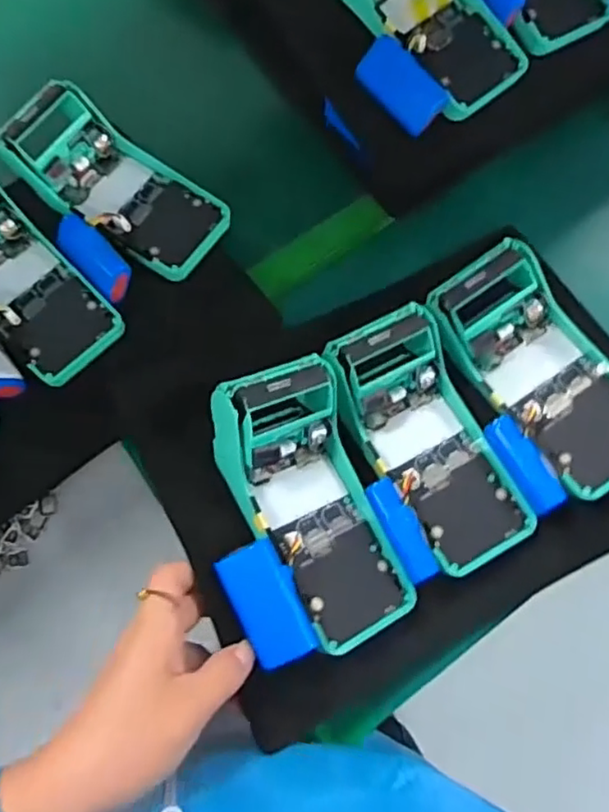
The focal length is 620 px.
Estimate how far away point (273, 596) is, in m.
0.34
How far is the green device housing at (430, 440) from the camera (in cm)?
42.0
